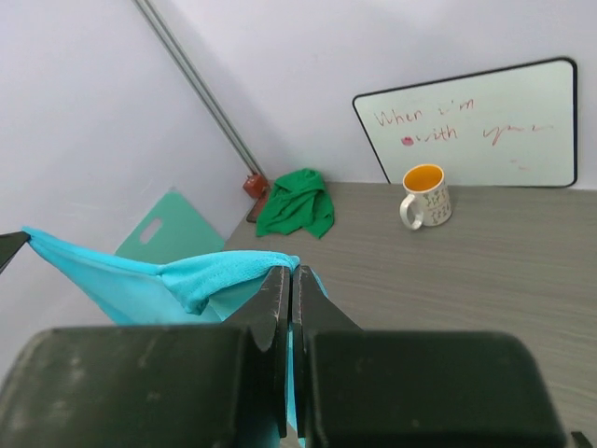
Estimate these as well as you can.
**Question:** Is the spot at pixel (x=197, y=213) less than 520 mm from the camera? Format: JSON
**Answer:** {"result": false}

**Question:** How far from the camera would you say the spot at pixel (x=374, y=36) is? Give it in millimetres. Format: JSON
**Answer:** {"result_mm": 695}

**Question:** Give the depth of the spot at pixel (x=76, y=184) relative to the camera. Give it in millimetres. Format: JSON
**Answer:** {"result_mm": 812}

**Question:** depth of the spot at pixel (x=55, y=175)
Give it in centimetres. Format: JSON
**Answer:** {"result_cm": 77.6}

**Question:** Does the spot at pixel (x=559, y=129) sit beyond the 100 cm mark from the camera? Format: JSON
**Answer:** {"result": false}

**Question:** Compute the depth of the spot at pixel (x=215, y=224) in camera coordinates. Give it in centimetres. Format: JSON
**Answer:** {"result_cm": 112.6}

